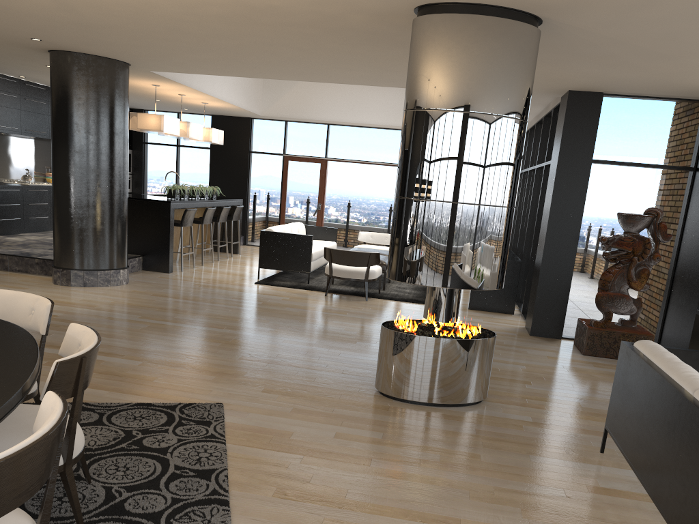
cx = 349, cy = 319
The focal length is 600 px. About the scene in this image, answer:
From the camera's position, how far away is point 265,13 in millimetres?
4526

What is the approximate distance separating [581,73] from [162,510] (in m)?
5.21

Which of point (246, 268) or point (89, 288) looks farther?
point (246, 268)

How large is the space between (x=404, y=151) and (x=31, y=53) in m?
5.63

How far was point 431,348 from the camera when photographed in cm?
433

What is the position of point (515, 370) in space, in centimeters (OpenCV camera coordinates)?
(155, 47, 560)

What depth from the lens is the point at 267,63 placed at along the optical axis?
6.51 meters

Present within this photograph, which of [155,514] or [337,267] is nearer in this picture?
[155,514]

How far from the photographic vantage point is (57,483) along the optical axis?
9.52 ft

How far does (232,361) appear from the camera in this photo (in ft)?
16.7

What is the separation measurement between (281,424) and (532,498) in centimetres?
159

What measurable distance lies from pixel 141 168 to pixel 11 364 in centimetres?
1222

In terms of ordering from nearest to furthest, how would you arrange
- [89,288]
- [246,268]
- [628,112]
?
[628,112] → [89,288] → [246,268]

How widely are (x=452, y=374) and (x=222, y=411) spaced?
5.43ft

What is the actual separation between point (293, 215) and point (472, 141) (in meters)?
9.41

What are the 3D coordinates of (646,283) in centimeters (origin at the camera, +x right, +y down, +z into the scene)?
(314, -38, 637)

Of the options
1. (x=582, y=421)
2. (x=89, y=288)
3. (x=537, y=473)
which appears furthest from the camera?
(x=89, y=288)

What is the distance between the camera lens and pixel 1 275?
7.78m

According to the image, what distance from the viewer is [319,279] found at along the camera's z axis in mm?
9638

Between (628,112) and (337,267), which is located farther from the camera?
(337,267)

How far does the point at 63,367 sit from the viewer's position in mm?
2289

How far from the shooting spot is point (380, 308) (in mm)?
7855

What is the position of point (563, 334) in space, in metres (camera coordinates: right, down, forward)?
(2.53, 0.18, 7.12)
